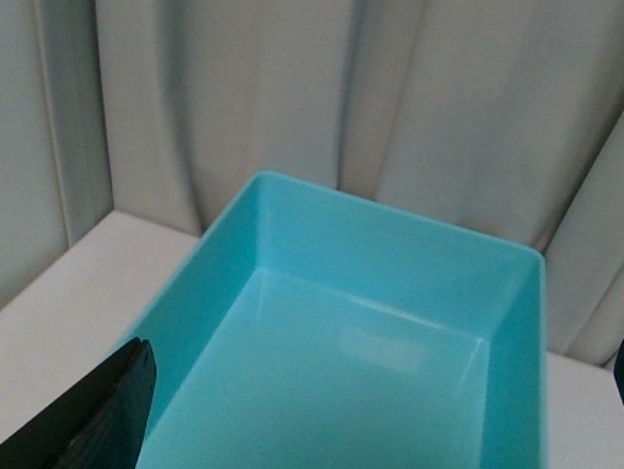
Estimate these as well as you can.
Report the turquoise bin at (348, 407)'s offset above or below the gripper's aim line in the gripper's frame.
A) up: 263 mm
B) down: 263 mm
B
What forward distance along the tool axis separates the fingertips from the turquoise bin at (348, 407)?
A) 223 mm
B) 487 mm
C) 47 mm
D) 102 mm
A
